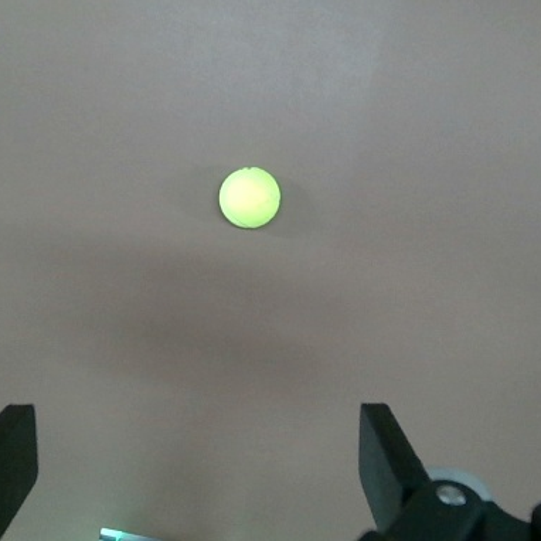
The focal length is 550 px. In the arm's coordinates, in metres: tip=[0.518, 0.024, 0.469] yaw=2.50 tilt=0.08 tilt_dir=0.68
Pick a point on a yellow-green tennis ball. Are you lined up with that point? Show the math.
Yellow-green tennis ball: pixel (251, 193)
Where the gripper would land: (233, 200)
Gap right in the picture ~ 0.020 m
Gap up in the picture ~ 0.007 m
Picture right, in the arm's axes = (cos(yaw), sin(yaw)) = (cos(2.50), sin(2.50)) = (-0.801, 0.598)
Picture up, in the arm's axes = (-sin(yaw), cos(yaw)) = (-0.598, -0.801)
Move = gap right * picture right + gap up * picture up = 0.020 * (-0.801, 0.598) + 0.007 * (-0.598, -0.801) = (-0.020, 0.006) m
Goal = tip + move = (0.518, 0.024) + (-0.020, 0.006) = (0.498, 0.030) m
Distance to move = sqrt((-0.020)**2 + 0.006**2) = 0.021 m
Lined up (within 0.02 m)? 0.021 >= 0.02, so no
